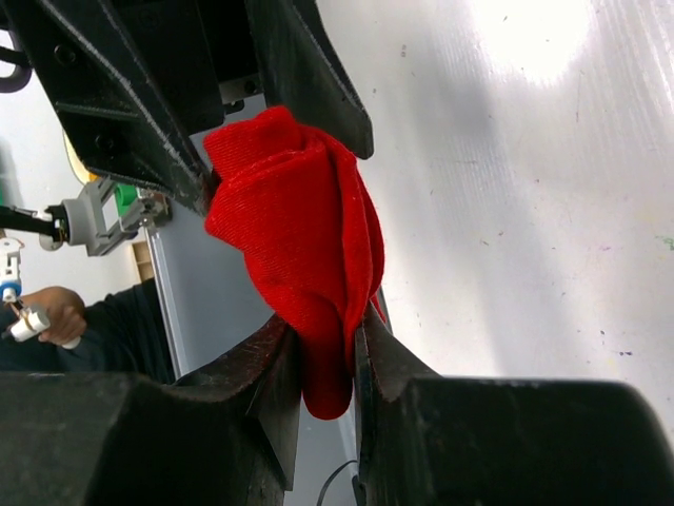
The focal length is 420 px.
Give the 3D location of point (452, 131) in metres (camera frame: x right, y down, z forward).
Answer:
(0.079, -0.088, 0.306)

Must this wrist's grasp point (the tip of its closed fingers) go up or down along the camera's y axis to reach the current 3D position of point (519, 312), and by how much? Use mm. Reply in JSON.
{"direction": "down", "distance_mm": 24}

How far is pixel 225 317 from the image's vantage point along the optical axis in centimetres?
61.3

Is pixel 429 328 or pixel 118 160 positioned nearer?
pixel 118 160

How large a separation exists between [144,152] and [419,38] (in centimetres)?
25.4

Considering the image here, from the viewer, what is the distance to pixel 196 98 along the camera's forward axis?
0.172 meters

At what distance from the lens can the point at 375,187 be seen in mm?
368

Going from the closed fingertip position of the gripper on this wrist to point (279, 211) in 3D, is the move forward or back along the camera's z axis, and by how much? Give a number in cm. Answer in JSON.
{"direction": "back", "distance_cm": 4.7}

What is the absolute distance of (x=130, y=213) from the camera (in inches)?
30.71

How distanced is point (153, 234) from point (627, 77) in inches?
29.82

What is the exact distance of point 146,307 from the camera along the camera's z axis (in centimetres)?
113.0

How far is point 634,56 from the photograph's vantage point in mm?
220

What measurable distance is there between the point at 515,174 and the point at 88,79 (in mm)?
243

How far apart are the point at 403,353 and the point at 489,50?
10.18 inches

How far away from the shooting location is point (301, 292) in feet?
0.361

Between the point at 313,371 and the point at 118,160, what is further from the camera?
the point at 118,160

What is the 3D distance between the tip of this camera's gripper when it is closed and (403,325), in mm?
228

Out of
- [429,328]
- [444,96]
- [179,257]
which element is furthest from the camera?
[179,257]

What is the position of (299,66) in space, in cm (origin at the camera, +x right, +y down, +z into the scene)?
(-1.6, -6.4, 14.5)

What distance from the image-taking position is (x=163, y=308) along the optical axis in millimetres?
801

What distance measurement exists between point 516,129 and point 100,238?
953mm

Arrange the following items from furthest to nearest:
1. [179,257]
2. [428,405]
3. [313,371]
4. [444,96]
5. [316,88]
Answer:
[179,257] → [444,96] → [316,88] → [313,371] → [428,405]

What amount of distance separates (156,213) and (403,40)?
0.570m

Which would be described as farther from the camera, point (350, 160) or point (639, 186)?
point (639, 186)

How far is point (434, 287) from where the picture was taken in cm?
33.6

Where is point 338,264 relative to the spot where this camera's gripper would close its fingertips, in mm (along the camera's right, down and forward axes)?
(3, -15, -39)

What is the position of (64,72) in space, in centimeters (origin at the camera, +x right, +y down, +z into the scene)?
(-9.5, -6.0, 13.9)
